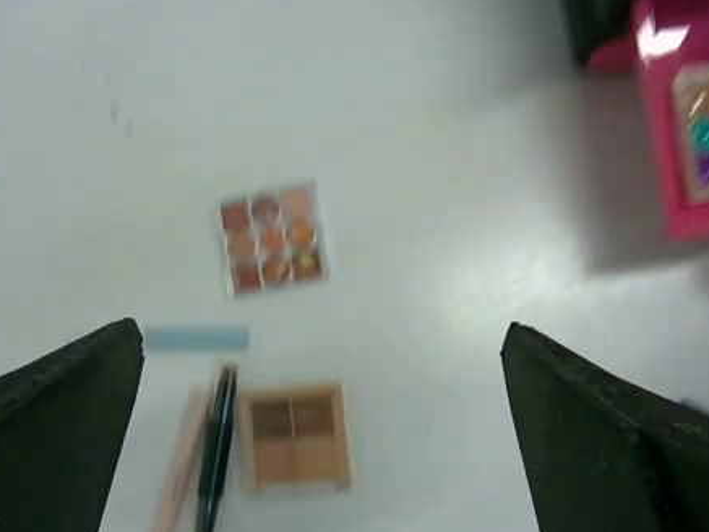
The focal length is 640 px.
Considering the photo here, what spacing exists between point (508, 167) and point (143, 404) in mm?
289

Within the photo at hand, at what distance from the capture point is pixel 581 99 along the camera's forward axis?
1.381 feet

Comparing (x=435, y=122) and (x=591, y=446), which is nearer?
(x=591, y=446)

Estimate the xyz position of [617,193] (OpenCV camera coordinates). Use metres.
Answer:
(0.171, -0.047, 0.412)

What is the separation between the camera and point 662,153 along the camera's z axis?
345 mm

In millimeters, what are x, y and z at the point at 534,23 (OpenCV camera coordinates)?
(123, -166, 430)

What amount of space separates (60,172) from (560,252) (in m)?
0.349

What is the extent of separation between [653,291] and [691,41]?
151 millimetres

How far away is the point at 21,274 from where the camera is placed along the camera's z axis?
1.452ft

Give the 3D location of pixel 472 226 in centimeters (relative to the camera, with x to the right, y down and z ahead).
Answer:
(7.8, -2.6, 41.8)

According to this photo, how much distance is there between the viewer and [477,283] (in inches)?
16.27

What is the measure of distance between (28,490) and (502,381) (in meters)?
0.341

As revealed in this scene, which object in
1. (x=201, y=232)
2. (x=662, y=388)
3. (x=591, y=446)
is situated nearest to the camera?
(x=591, y=446)

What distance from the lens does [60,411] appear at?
0.109m

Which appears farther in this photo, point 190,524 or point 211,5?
point 211,5

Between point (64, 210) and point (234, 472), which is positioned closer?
point (234, 472)

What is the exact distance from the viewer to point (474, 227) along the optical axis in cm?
41.8

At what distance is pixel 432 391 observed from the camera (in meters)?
0.408

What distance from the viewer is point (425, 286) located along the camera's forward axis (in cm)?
41.6

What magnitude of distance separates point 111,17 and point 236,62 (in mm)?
103

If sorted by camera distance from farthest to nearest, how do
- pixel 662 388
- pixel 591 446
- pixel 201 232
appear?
1. pixel 201 232
2. pixel 662 388
3. pixel 591 446

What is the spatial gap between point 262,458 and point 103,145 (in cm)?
24.4

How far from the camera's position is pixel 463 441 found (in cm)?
40.3
